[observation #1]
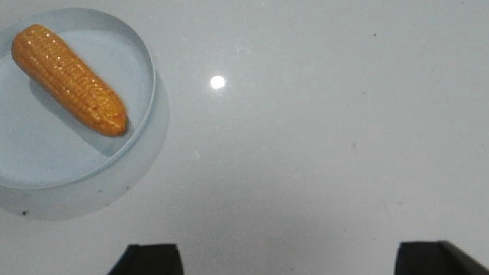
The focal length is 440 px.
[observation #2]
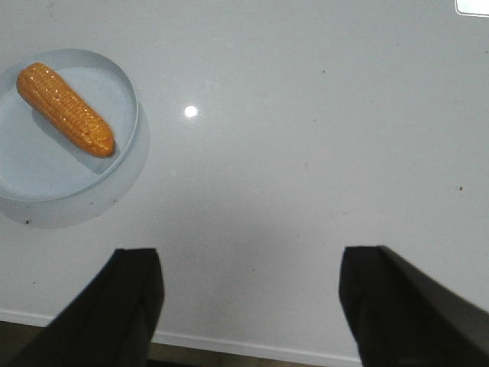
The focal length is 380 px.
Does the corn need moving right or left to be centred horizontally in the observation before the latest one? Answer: Right.
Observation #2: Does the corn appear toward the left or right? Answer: Left.
